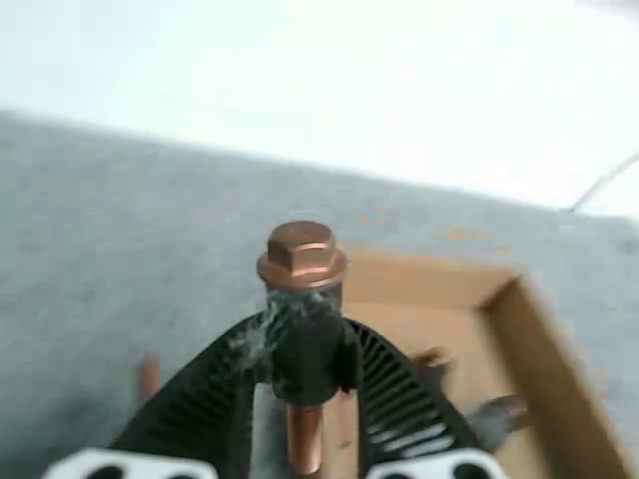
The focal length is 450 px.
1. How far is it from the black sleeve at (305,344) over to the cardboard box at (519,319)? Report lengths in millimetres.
About 244 millimetres.
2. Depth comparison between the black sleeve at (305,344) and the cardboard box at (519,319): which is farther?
The cardboard box.
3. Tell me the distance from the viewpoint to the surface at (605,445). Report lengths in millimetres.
About 227 millimetres.
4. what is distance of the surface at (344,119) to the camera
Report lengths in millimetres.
About 444 millimetres.
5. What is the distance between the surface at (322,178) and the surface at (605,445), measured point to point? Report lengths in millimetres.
About 314 millimetres.
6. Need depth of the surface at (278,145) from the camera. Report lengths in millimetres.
About 451 millimetres.
